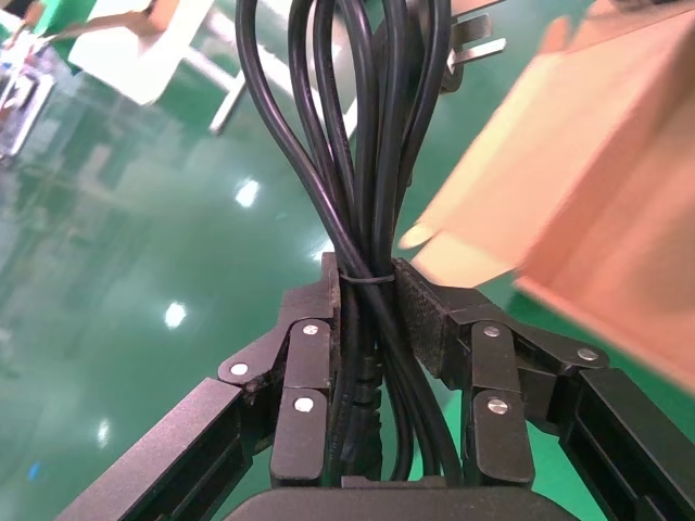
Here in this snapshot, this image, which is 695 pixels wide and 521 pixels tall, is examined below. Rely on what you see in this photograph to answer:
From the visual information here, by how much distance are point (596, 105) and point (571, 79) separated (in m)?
0.067

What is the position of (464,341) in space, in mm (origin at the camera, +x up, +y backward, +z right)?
(-20, -116, 29)

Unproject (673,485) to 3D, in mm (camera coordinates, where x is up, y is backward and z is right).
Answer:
(-36, -75, 52)

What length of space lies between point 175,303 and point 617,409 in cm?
70.9

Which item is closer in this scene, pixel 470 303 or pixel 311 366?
pixel 311 366

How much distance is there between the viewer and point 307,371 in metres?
0.101

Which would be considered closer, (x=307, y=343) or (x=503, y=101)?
(x=307, y=343)

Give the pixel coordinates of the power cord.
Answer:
(355, 162)

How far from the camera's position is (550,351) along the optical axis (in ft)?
0.359

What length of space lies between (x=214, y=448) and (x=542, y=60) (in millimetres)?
520

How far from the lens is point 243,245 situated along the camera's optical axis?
2.163ft

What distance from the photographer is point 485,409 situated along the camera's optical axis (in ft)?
0.294

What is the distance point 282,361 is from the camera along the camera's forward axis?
0.111 meters

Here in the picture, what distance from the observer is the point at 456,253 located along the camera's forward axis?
434mm

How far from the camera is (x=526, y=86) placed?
490 mm

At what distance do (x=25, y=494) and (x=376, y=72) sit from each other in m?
1.027

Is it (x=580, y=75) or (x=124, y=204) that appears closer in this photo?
(x=580, y=75)

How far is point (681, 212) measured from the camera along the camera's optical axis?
34.9cm
